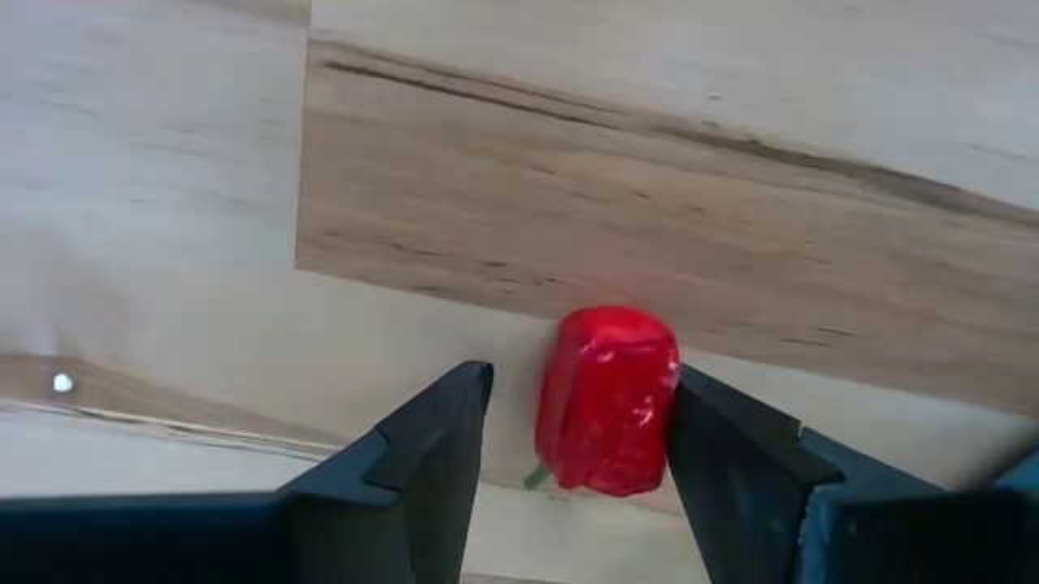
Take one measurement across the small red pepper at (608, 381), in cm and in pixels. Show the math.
Physical size ~ 3.5 cm
Opposite edges: (594, 489), (619, 305)
Size in pixels = sqrt((619 - 594)**2 + (489 - 305)**2) = 186 px
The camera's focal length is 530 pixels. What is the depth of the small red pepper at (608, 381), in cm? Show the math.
Depth = focal length * physical size / size in pixels = 530 * 3.5 / 186 = 10.0 cm
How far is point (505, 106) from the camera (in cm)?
7.8
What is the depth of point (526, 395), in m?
0.109
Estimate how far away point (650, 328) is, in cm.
9.3
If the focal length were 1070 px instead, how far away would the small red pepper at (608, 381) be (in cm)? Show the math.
Depth = focal length * physical size / size in pixels = 1070 * 3.5 / 186 = 20.1 cm
